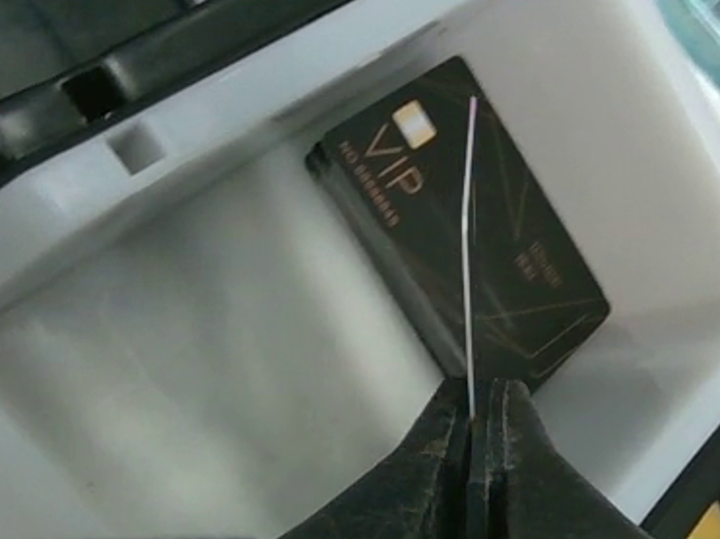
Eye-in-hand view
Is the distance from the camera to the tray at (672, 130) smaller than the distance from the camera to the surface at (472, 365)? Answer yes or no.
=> yes
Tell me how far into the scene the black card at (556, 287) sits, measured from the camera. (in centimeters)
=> Roughly 24.3 centimeters.
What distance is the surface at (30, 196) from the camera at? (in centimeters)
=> It's 13.3 centimeters away.
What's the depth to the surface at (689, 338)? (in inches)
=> 8.2 inches.
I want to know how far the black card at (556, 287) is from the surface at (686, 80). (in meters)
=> About 0.074 meters.
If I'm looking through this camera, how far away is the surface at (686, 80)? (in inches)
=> Looks like 7.6 inches.
